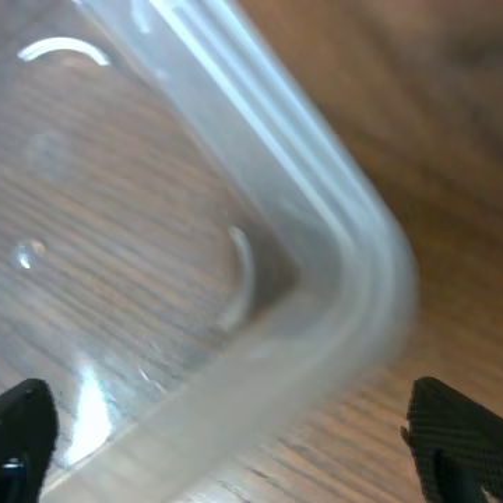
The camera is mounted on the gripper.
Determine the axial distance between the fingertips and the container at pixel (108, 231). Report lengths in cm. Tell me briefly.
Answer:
10.2 cm along the approach axis.
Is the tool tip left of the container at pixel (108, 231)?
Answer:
No
